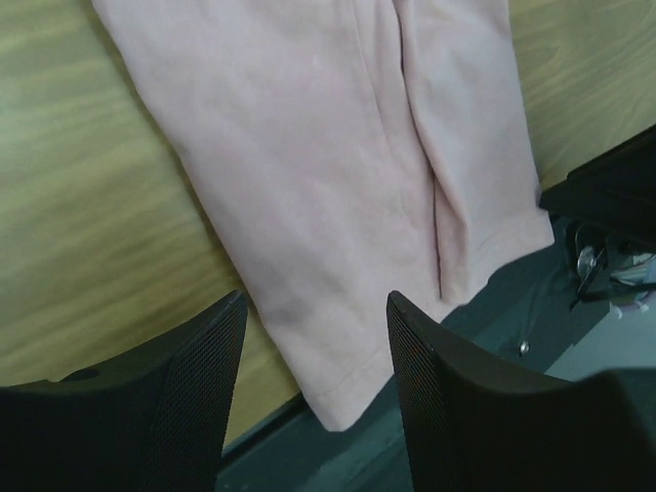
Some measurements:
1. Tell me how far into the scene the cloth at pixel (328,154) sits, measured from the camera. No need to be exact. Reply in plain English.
20 cm, roughly.
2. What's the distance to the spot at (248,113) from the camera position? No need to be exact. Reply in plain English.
Around 18 cm.
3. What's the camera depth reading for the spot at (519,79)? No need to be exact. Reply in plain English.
About 27 cm from the camera.
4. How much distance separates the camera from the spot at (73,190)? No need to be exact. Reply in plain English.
I'd say 15 cm.
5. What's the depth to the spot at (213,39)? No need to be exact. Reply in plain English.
About 17 cm from the camera.
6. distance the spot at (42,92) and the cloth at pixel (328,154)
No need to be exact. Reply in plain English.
My estimate is 12 cm.
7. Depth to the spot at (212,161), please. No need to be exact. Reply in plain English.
The camera is 17 cm from the spot at (212,161).
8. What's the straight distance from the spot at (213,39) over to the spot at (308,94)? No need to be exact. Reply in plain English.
approx 5 cm
